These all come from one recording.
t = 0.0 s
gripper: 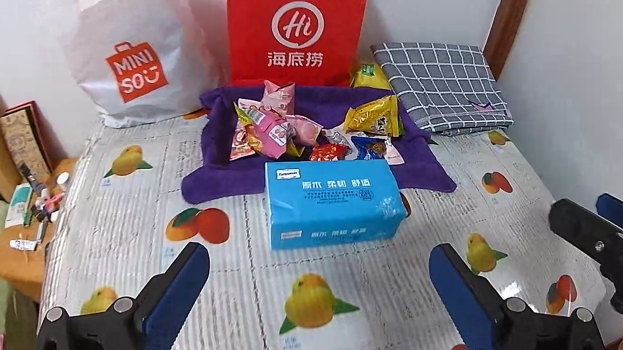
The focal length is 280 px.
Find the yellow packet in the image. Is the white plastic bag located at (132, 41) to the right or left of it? left
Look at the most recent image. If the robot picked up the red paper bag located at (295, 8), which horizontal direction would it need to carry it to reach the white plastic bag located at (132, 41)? left
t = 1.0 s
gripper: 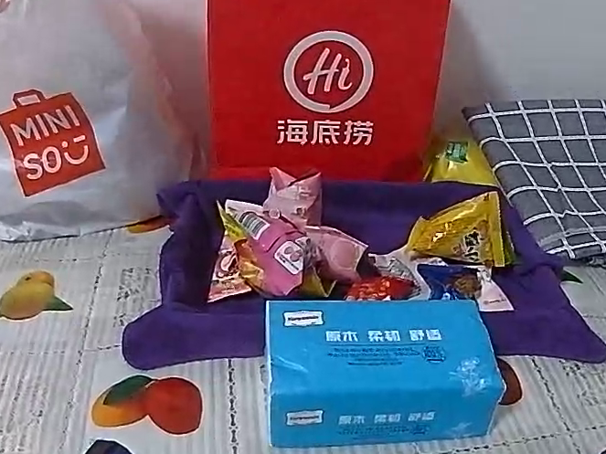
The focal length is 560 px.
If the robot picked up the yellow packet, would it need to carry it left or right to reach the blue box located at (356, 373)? left
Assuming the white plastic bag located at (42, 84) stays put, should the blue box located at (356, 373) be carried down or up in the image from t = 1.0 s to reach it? up
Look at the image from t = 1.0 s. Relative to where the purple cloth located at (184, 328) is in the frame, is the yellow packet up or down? up
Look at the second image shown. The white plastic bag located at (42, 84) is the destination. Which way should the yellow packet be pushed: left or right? left
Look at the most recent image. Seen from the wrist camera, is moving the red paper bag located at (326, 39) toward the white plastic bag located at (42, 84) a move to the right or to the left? left
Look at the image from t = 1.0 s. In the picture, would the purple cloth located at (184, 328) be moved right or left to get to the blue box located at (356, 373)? right
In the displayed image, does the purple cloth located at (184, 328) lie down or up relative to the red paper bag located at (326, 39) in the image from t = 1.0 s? down
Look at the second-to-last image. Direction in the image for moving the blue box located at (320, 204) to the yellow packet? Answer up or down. up
